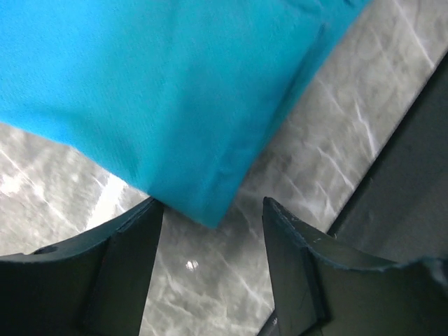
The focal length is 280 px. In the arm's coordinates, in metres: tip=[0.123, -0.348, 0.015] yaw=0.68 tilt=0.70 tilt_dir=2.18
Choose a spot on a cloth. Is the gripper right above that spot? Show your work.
Cloth: pixel (171, 91)
Where the gripper would land: (212, 202)
Offset right in the picture ≈ -0.020 m
Offset up in the picture ≈ 0.058 m
Picture right, in the arm's axes = (cos(yaw), sin(yaw)) = (cos(0.68), sin(0.68)) = (0.778, 0.629)
Picture up, in the arm's axes = (-sin(yaw), cos(yaw)) = (-0.629, 0.778)
Move = offset right × picture right + offset up × picture up = -0.020 × (0.778, 0.629) + 0.058 × (-0.629, 0.778) = (-0.052, 0.033) m
Goal = tip + move = (0.123, -0.348) + (-0.052, 0.033) = (0.071, -0.315) m
Distance to move = √((-0.052)² + 0.033²) = 0.062 m
Lined up (within 0.02 m)? 0.062 ≥ 0.02, so no
